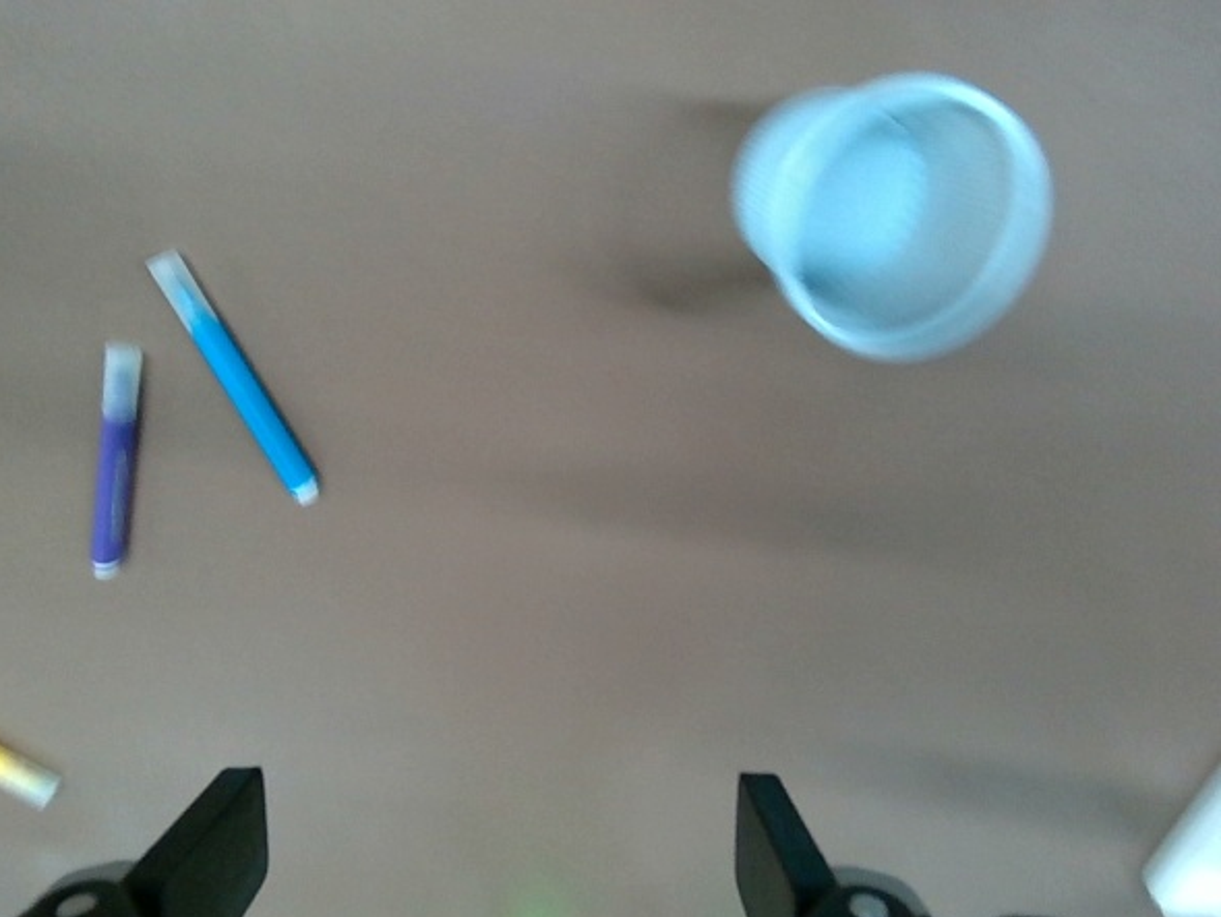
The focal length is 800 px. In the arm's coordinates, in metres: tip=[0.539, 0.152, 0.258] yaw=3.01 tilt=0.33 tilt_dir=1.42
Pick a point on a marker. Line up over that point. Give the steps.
Marker: at (170, 270)
Where the gripper would land: (538, 389)
Error right in the image ≈ -0.173 m
Error up in the image ≈ 0.062 m
Image right, in the arm's axes = (cos(yaw), sin(yaw)) = (cos(3.01), sin(3.01)) = (-0.991, 0.131)
Image up, in the arm's axes = (-sin(yaw), cos(yaw)) = (-0.131, -0.991)
Move = error right × image right + error up × image up = -0.173 × (-0.991, 0.131) + 0.062 × (-0.131, -0.991) = (0.163, -0.084) m
Target = tip + move = (0.539, 0.152) + (0.163, -0.084) = (0.702, 0.068) m
Length of the move = √(0.163² + (-0.084)²) = 0.183 m
Lined up before moving (within 0.02 m)? 0.183 ≥ 0.02, so no
